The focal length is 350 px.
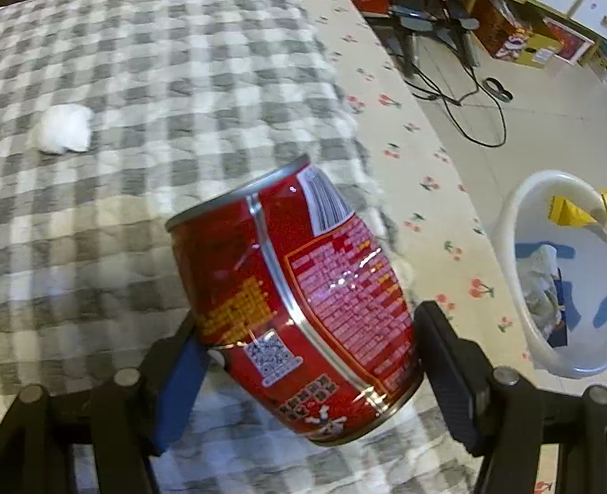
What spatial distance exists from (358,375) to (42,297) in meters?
0.162

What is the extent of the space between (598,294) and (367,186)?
0.294m

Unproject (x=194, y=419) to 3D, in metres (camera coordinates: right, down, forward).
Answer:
(-0.050, 0.079, 0.142)

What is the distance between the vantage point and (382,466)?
0.146 metres

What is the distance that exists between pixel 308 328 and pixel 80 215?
6.00 inches

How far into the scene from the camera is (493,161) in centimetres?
65.5

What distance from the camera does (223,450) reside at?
13.9 centimetres

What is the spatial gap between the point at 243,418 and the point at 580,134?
3.792 feet

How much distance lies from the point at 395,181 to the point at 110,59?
0.223 metres

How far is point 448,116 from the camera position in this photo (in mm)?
677

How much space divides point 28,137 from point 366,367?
241 mm

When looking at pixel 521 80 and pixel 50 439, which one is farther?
pixel 521 80

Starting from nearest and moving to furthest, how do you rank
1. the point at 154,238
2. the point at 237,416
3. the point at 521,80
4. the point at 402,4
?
the point at 237,416, the point at 154,238, the point at 402,4, the point at 521,80

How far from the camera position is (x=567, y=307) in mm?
319

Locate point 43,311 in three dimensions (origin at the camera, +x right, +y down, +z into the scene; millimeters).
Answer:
(-134, 36, 145)

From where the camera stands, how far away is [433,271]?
19.5 cm

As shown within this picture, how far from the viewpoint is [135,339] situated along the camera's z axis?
0.494ft

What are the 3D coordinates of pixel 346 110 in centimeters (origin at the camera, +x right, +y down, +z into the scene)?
(2.9, -9.1, 22.3)

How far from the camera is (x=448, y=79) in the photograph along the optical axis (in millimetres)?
727

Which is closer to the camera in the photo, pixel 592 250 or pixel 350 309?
pixel 350 309

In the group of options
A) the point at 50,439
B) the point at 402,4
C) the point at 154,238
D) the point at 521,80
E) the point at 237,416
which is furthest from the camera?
the point at 521,80

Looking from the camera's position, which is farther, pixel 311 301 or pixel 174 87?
pixel 174 87

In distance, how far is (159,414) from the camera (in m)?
0.068
